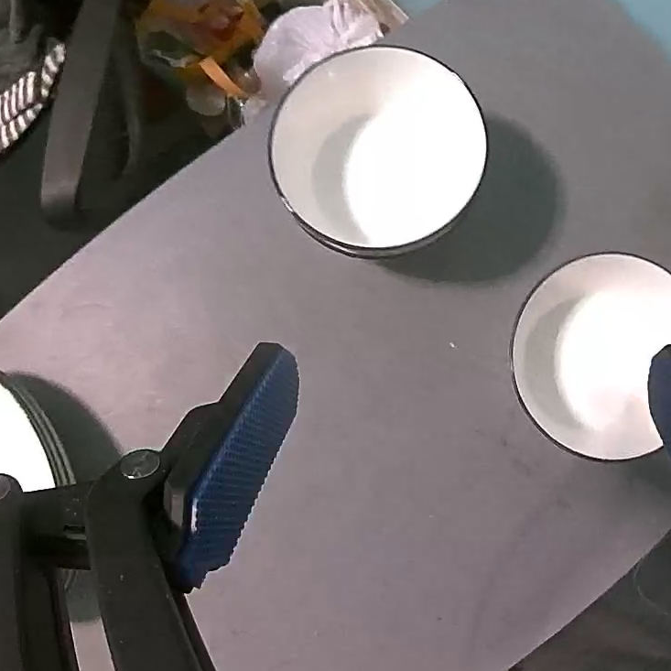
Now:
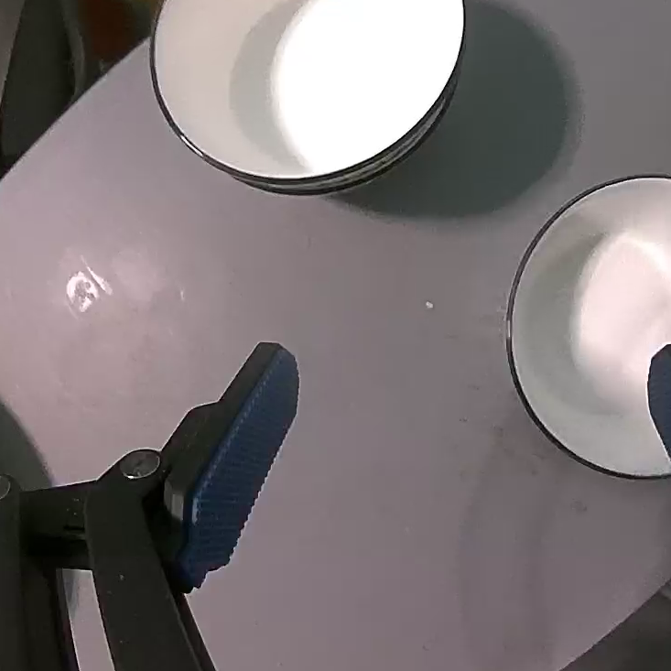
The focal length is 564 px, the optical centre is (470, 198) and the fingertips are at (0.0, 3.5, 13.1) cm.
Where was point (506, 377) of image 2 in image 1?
[512, 399]
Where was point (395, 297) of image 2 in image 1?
[424, 339]
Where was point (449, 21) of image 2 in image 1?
[474, 143]
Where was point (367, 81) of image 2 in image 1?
[411, 180]
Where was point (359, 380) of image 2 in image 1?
[397, 399]
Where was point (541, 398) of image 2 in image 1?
[540, 413]
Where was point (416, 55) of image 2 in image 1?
[448, 166]
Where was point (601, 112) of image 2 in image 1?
[582, 204]
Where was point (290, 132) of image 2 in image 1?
[354, 213]
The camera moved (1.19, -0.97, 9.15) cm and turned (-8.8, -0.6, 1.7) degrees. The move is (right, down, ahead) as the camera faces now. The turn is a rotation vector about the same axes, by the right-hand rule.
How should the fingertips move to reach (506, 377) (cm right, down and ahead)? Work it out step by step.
In image 1: (512, 399)
Lens distortion: too large to triangulate
Depth by eye ≈ 23.1 cm
Right of the camera ≈ 1.5 cm
Down from the camera ≈ 7.6 cm
From the fingertips = (right, down, depth) - fingertips = (1.5, 7.6, 23.1) - (0.0, 3.5, 13.1) = (1.5, 4.1, 10.0) cm
Is that point where the fingertips would close? no
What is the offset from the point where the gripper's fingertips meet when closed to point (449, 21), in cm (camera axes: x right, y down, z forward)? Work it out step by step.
In image 1: (474, 143)
Lens distortion: too large to triangulate
Depth by eye ≈ 19.1 cm
Right of the camera ≈ -0.8 cm
Down from the camera ≈ -6.2 cm
From the fingertips = (right, down, depth) - fingertips = (-0.8, -6.2, 19.1) - (0.0, 3.5, 13.1) = (-0.8, -9.7, 6.0) cm
Is that point where the fingertips would close? no
